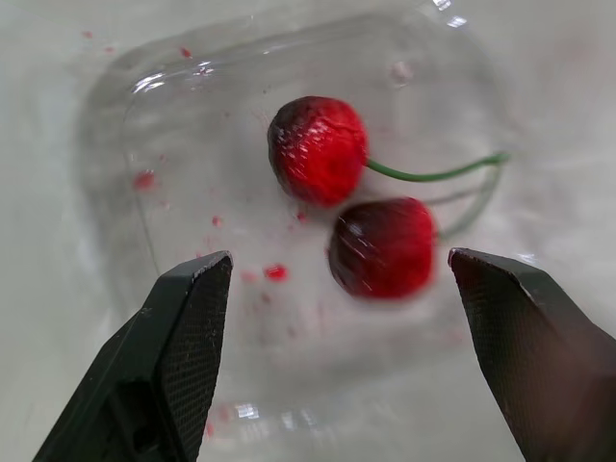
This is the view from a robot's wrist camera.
Measured from the camera, the farther of pixel 328,300 and pixel 197,329 is pixel 328,300.
Seen from the camera, pixel 316,296 lies at a depth of 12.2 centimetres.
The picture puts pixel 447,56 at a depth of 13.4 centimetres.
